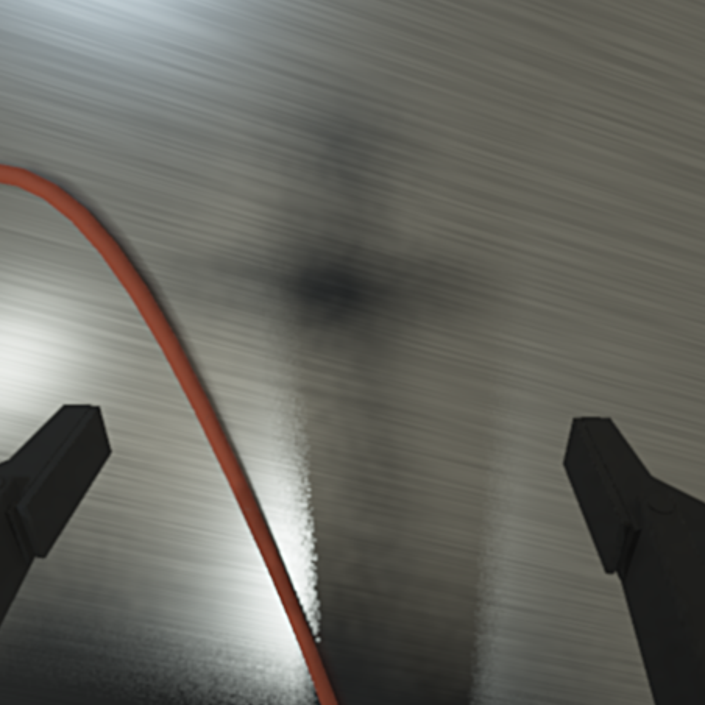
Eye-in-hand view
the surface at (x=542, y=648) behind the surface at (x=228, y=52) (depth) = 8 centimetres
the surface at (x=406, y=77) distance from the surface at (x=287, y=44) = 4 centimetres
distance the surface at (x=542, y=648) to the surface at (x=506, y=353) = 14 centimetres
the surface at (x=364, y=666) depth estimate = 26 centimetres
